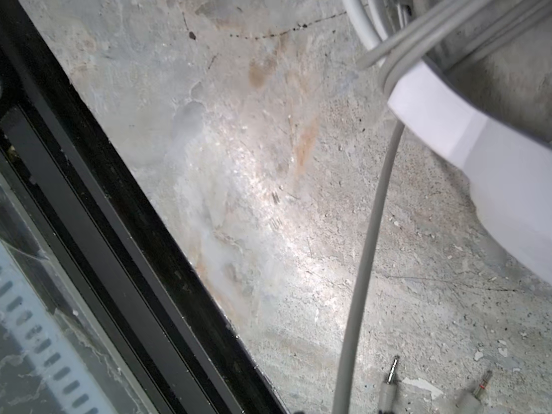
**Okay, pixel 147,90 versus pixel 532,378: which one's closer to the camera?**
pixel 532,378

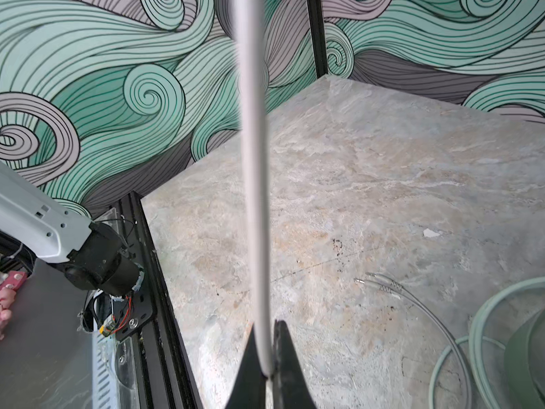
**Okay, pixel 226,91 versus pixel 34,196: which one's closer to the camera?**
pixel 34,196

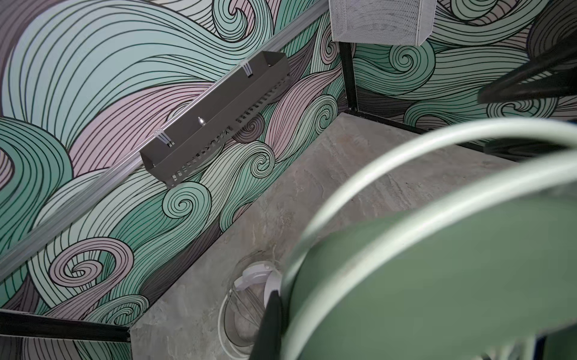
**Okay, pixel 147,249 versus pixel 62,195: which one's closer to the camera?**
pixel 62,195

